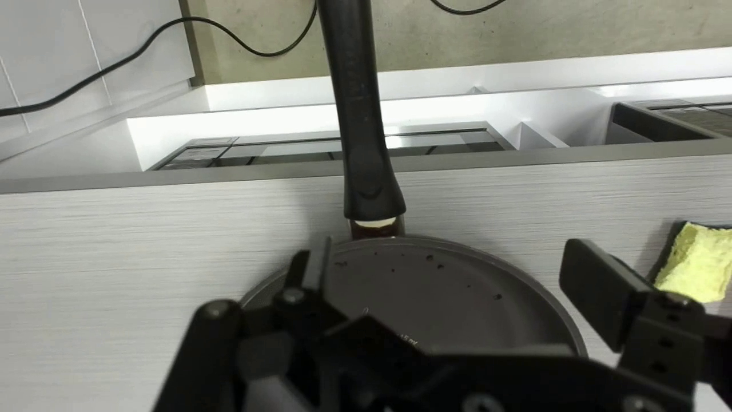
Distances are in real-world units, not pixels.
Query: how far the spot at pixel (29, 236) from the spot at pixel (365, 56)
Reply in plain English.
Result: It comes to 343mm.
Query: Which lies at the greater depth: the spot at pixel (122, 133) or the spot at pixel (110, 361)? Reply in plain English.
Result: The spot at pixel (122, 133).
Query: The spot at pixel (365, 56): less than 80mm from camera? Reply YES or NO.
Result: NO.
